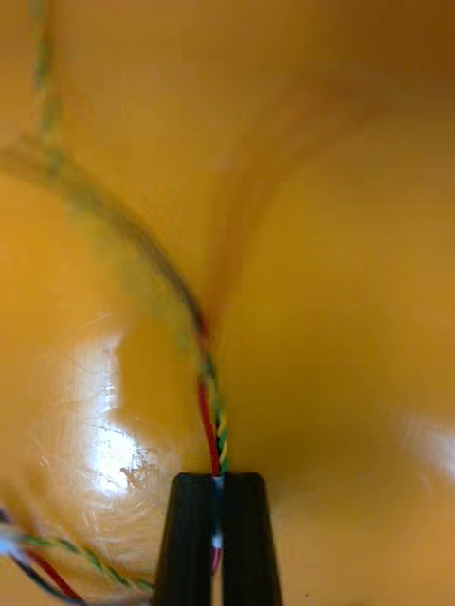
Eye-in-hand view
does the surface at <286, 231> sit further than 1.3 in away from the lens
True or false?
True

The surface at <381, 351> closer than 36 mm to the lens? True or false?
False

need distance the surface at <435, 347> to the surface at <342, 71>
6.2 cm

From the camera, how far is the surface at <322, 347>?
8.7 cm

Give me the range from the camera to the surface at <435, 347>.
8.4 cm

